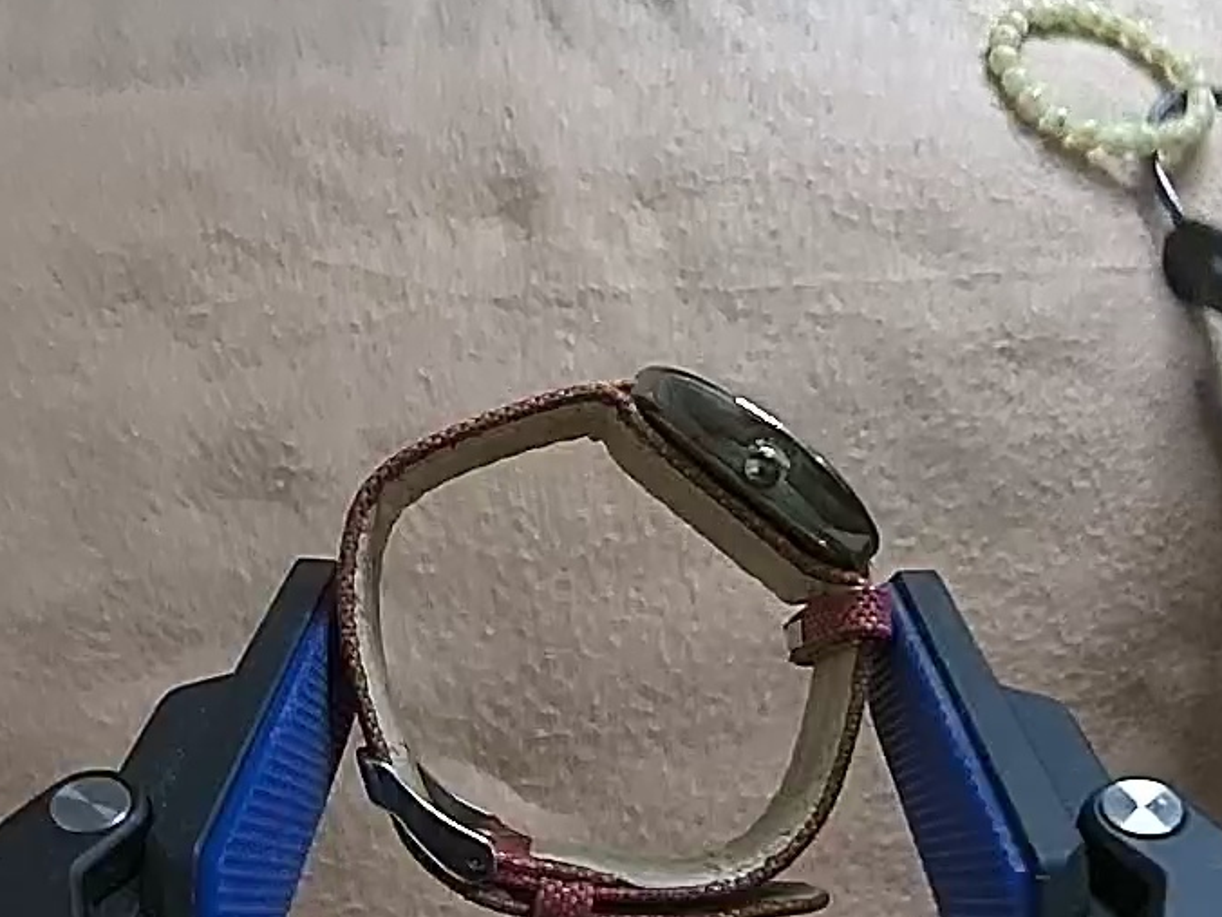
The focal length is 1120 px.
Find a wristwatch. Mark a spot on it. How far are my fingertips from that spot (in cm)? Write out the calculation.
Where the fingertips would meet: pixel (604, 597), depth ≈ 13.1 cm
Wristwatch: pixel (687, 442), depth ≈ 10.9 cm
Ahead = object depth - fingertip depth = 10.9 - 13.1 = -2.2 cm
Right of the fingertips ≈ 0.8 cm
Down from the fingertips ≈ -2.1 cm
Total distance = √(ahead² + right² + down²) = √((-2.2)² + 0.8² + (-2.1)²) = 3.1 cm
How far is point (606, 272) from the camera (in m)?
0.22
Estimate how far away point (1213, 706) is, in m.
0.19
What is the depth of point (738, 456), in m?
0.11
